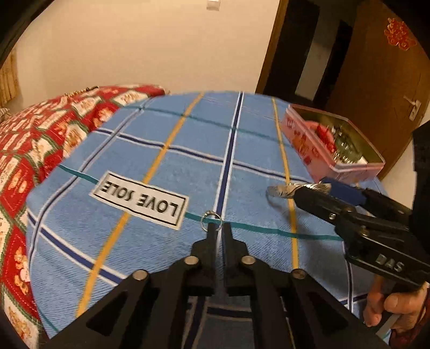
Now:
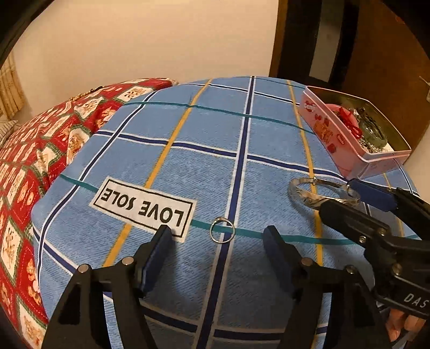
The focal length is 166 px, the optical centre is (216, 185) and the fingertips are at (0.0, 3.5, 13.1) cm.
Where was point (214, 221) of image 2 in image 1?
[204, 214]
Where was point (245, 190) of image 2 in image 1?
[231, 190]
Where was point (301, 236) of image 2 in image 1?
[278, 229]
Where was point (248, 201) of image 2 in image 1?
[233, 199]
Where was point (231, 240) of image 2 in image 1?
[219, 229]
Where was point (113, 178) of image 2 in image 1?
[113, 172]
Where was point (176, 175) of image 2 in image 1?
[171, 174]
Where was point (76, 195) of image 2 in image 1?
[76, 185]
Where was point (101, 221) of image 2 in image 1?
[101, 209]
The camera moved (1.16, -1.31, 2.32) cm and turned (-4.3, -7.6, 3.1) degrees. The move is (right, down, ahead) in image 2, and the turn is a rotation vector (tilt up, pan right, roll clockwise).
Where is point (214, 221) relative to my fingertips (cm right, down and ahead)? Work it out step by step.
Match in image 1: (204, 214)
Lens distortion: small
Corrected for the turn = (204, 214) rotated by (4.3, 7.6, -3.1) degrees = (227, 201)
Shift in y = 201 - 221 = -20 px
Pixels from centre = 201 - 185 = 16 px
Depth = (focal length × move down - pixels from centre × move ahead) / shift = (166 × (-1.31) - 16 × 2.32) / (-20) = (-217.46 - 37.12) / (-20) = -254.58 / (-20) = 12.7 cm
Right of the camera = (x - centre x) × depth / focal length = (214 - 216) × 12.7 / 166 = -0.2 cm
Down from the camera = (y - centre y) × depth / focal length = (221 - 185) × 12.7 / 166 = 2.8 cm
Offset = (right, down, depth) - fingertips = (-0.2, 2.8, 12.7) - (0.0, 3.5, 13.1) = (-0.2, -0.7, -0.4) cm
If I closed now, would that point be between the fingertips? yes
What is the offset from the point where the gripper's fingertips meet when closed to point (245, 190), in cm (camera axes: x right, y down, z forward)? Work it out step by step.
Match in image 1: (231, 190)
Lens distortion: small
Corrected for the turn = (231, 190) rotated by (4.3, 7.6, -3.1) degrees = (254, 176)
Shift in y = 176 - 190 = -14 px
Pixels from centre = 176 - 185 = -9 px
Depth = (focal length × move down - pixels from centre × move ahead) / shift = (166 × (-1.31) - (-9) × 2.32) / (-14) = (-217.46 - (-20.88)) / (-14) = -196.58 / (-14) = 14.0 cm
Right of the camera = (x - centre x) × depth / focal length = (245 - 216) × 14.0 / 166 = 2.4 cm
Down from the camera = (y - centre y) × depth / focal length = (190 - 185) × 14.0 / 166 = 0.4 cm
Offset = (right, down, depth) - fingertips = (2.4, 0.4, 14.0) - (0.0, 3.5, 13.1) = (2.4, -3.1, 0.9) cm
If I closed now, would that point be between the fingertips? no
